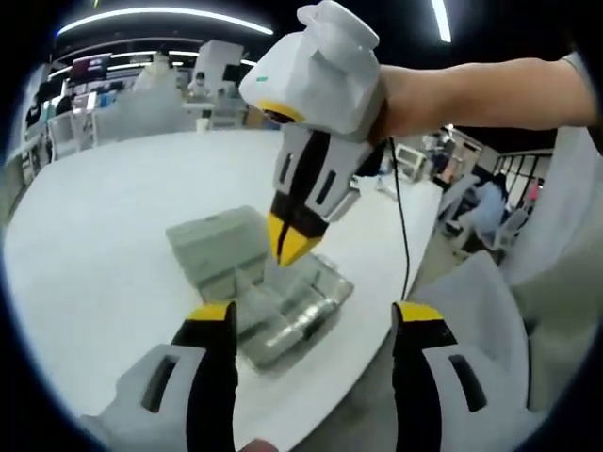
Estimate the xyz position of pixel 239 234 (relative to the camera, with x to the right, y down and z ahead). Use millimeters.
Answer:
(-117, 26, 318)

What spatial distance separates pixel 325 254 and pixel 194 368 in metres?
0.326

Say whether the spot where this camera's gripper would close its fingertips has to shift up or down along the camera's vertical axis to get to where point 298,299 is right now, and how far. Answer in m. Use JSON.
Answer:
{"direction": "down", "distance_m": 0.058}

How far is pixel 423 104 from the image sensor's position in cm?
11.6

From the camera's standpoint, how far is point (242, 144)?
2.852ft

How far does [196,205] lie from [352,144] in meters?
0.373

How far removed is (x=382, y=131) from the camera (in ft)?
0.441

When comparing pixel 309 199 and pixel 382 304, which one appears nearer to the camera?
pixel 309 199

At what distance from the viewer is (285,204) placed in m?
0.165

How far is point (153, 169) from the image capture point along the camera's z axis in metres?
0.457

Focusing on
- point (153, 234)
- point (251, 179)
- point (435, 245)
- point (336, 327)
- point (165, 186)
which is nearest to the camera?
point (336, 327)

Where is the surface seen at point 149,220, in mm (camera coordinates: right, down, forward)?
(-311, 3, 295)

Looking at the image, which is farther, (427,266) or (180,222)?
(427,266)

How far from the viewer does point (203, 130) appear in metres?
0.875

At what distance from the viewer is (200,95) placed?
2481mm

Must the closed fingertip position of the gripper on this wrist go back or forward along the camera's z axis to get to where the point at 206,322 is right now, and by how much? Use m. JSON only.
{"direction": "back", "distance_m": 0.043}

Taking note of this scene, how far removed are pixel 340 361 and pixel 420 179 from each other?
1461 millimetres

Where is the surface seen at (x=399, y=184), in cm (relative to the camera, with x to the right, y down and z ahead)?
(49.4, -19.3, 101.3)

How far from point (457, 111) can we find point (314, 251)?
31.4cm

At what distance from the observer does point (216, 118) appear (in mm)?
2385

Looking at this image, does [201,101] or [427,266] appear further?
[201,101]

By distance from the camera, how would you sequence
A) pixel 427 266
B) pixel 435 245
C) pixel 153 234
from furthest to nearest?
pixel 435 245
pixel 427 266
pixel 153 234

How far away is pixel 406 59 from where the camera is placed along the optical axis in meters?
2.807

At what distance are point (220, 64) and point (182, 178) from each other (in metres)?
4.194

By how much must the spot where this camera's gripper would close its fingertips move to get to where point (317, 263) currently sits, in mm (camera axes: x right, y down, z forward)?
(14, 12, 156)

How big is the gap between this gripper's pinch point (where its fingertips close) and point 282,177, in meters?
0.100

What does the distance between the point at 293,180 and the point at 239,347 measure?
191mm
